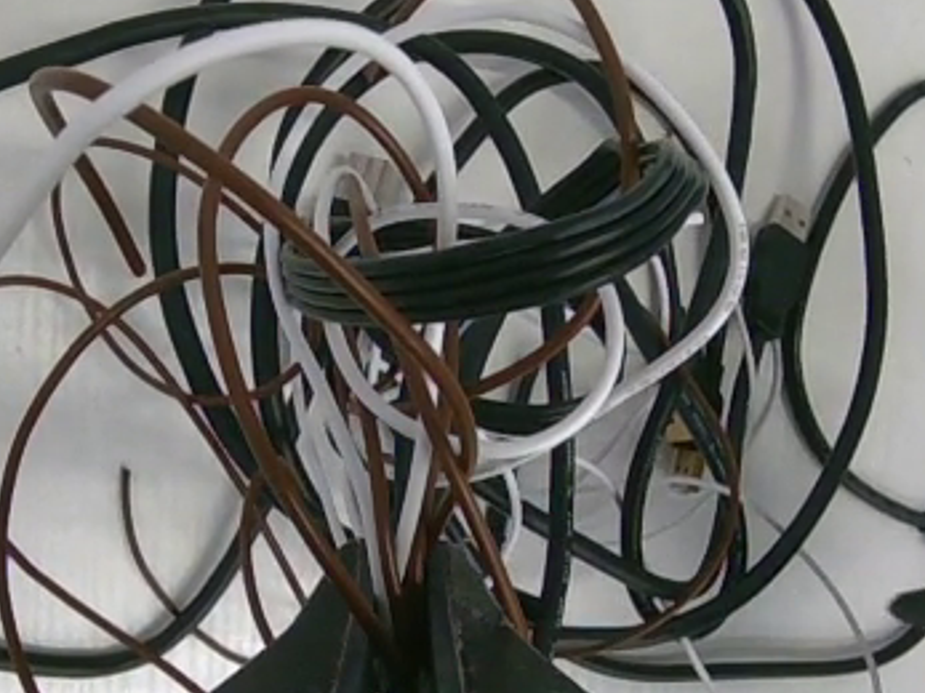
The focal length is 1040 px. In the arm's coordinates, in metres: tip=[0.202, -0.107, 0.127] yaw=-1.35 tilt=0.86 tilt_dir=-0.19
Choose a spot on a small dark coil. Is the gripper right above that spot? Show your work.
Small dark coil: pixel (491, 262)
Spot straight below the gripper: (172, 469)
Error right in the image: about 0.004 m
Error up in the image: about 0.042 m
Image right, in the arm's axes = (cos(yaw), sin(yaw)) = (cos(-1.35), sin(-1.35)) = (0.219, -0.976)
Image up, in the arm's axes = (-sin(yaw), cos(yaw)) = (0.976, 0.219)
Move = error right * image right + error up * image up = 0.004 * (0.219, -0.976) + 0.042 * (0.976, 0.219) = (0.042, 0.005) m
Target = tip + move = (0.202, -0.107) + (0.042, 0.005) = (0.244, -0.102) m
Distance to move = sqrt(0.042^2 + 0.005^2) = 0.042 m
Lined up (within 0.02 m)? 0.042 >= 0.02, so no
